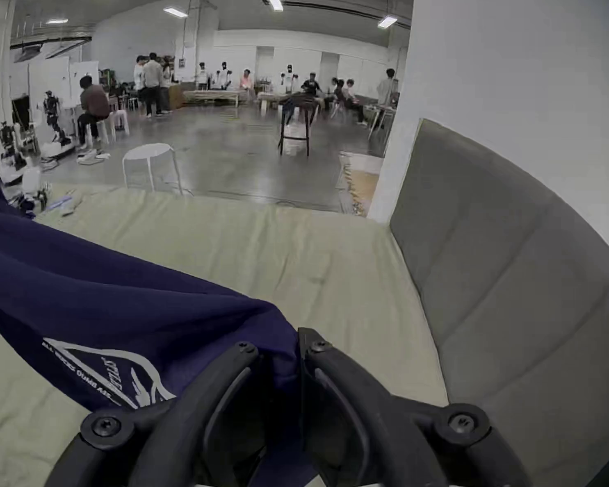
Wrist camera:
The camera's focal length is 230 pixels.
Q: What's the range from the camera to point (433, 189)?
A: 51.3 cm
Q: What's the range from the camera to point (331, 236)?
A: 68.5 cm
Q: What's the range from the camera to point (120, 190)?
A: 72.3 cm
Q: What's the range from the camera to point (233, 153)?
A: 263.8 cm
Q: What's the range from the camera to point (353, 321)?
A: 46.4 cm
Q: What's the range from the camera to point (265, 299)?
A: 47.5 cm
